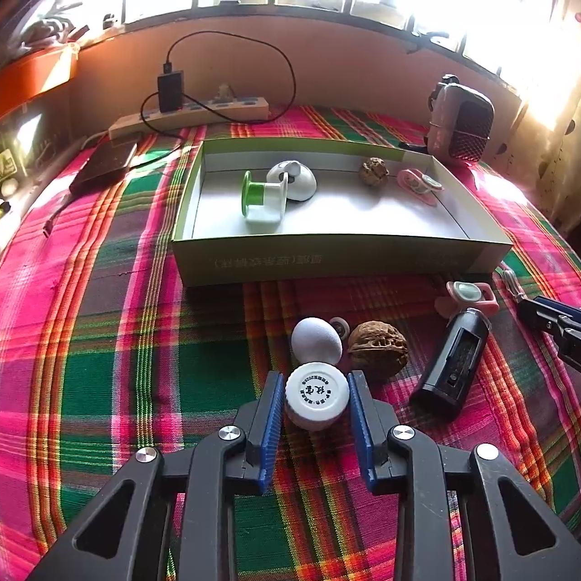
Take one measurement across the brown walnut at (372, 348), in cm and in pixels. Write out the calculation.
Actual size ≈ 3.0 cm
Opposite edges: (350, 333), (402, 368)
Size in pixels = √((402 − 350)² + (368 − 333)²) = 63 px
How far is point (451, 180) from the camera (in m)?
0.235
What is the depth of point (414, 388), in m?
0.130
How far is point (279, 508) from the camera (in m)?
0.094
